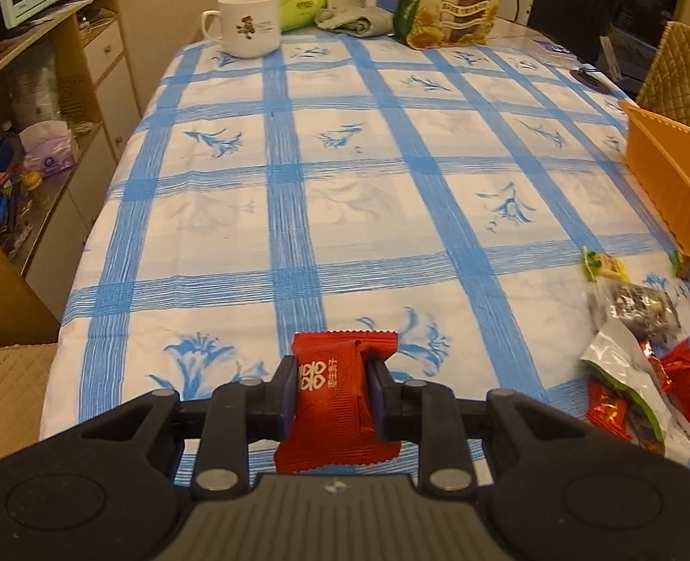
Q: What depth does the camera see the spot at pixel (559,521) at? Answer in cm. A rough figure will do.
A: I'd say 5cm.
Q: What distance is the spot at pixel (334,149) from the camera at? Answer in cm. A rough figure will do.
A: Roughly 33cm.
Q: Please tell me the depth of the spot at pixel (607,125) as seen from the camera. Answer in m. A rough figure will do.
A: Roughly 0.44m from the viewpoint.
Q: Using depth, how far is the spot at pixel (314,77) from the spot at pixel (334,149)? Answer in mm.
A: Close to 156mm.
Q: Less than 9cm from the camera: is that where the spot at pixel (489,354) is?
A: No.
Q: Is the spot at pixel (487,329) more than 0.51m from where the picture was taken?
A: No.
